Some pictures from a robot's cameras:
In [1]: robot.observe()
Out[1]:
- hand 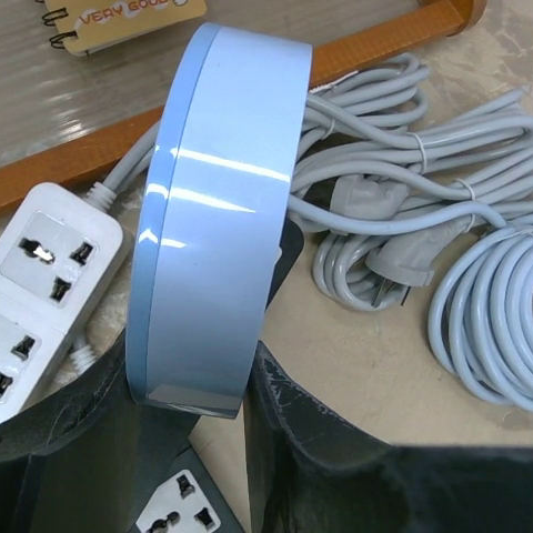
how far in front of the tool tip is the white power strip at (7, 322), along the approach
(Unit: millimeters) 45
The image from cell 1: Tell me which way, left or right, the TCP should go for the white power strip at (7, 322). left
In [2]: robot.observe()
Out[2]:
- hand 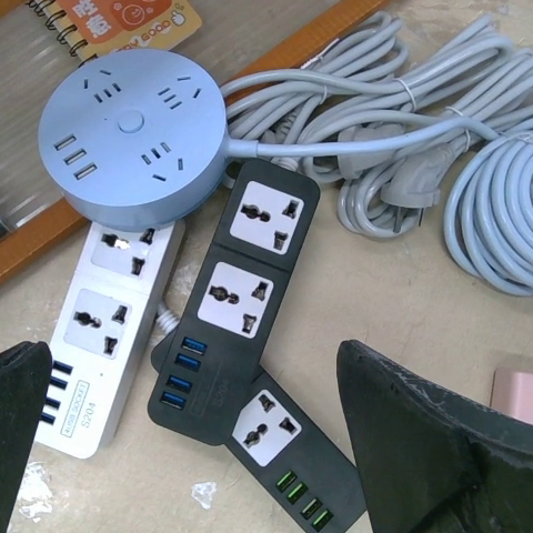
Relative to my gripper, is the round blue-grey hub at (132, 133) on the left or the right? left
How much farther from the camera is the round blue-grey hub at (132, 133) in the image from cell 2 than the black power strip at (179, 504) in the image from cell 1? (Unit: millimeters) 38
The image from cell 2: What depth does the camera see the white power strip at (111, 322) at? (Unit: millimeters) 282
